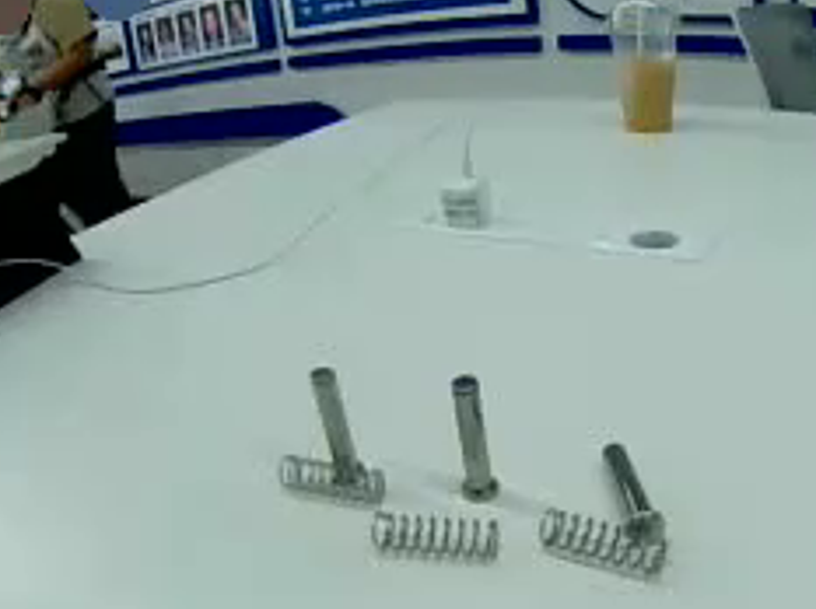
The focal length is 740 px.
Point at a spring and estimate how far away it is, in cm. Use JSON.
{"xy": [583, 540], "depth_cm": 29.4}
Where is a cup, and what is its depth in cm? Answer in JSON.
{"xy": [642, 33], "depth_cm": 86.0}
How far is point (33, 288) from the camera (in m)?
0.674
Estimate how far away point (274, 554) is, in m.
0.303
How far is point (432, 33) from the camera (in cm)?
255.2
